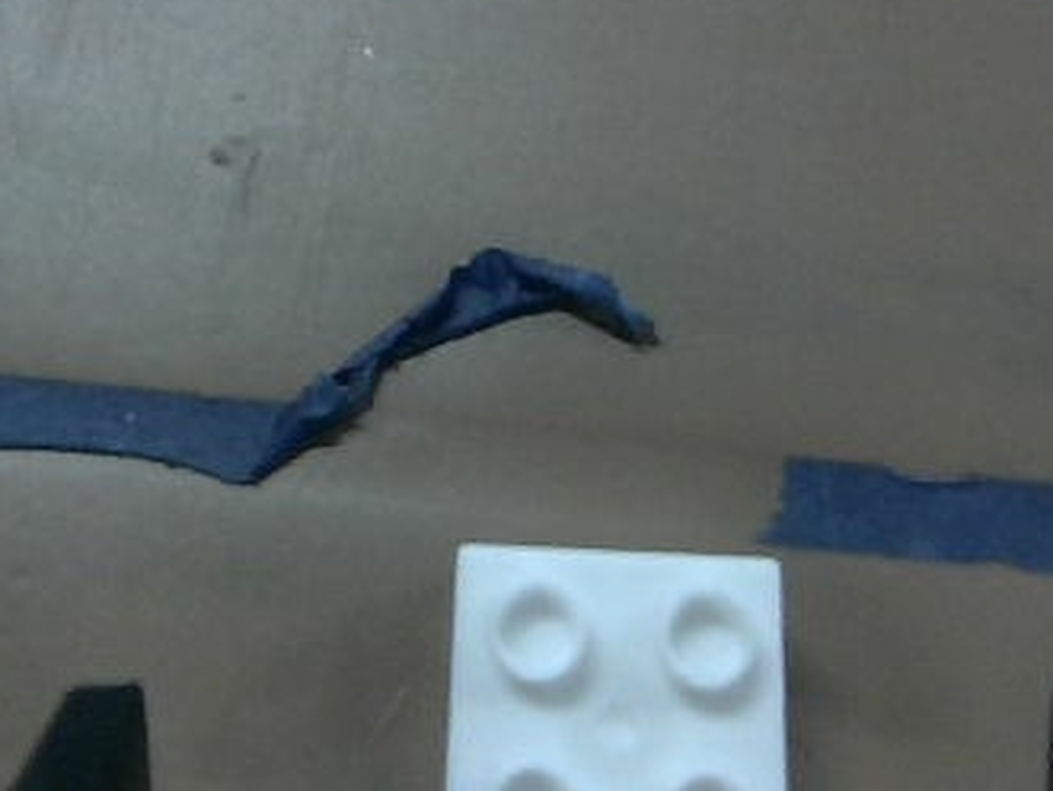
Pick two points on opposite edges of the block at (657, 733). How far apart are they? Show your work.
Actual size ≈ 3.2 cm
Opposite edges: (449, 724), (787, 739)
Apparent size = √((787 − 449)² + (739 − 724)²) = 338 px
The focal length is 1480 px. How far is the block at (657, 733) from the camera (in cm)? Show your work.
Distance from the camera = focal length × actual size ÷ apparent size = 1480 × 3.2 ÷ 338 = 14.0 cm
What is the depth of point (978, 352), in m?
0.174
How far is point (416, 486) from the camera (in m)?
0.167
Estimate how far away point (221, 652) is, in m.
0.160
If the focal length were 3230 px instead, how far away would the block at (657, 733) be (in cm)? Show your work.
Distance from the camera = focal length × actual size ÷ apparent size = 3230 × 3.2 ÷ 338 = 30.6 cm
